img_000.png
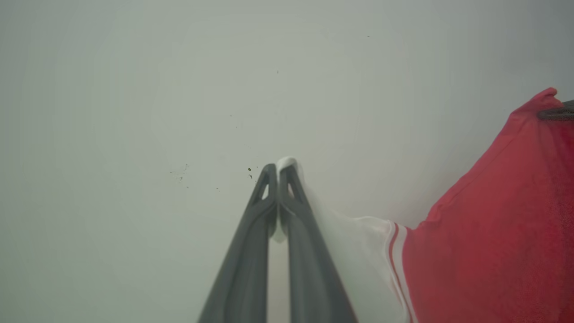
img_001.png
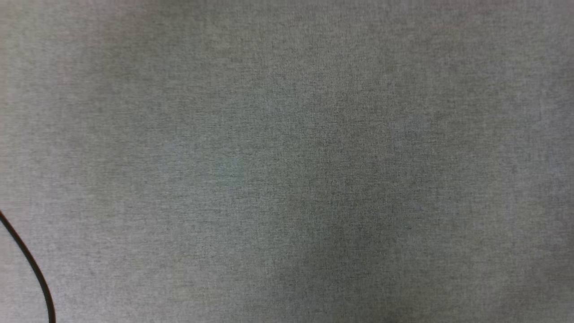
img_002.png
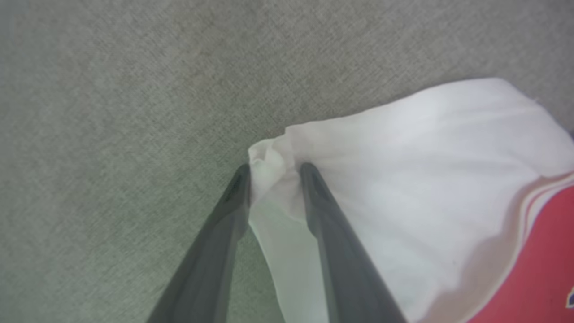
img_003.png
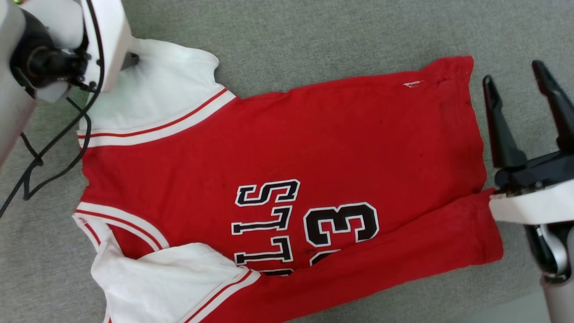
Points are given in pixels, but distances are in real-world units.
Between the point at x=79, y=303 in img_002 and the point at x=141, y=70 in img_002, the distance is 11.3 cm.
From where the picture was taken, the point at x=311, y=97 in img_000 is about 36.2 cm away.
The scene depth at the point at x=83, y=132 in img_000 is 32.7 cm.
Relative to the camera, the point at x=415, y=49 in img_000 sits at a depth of 35.7 cm.
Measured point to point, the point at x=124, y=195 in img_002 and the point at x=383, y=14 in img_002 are 12.2 cm apart.
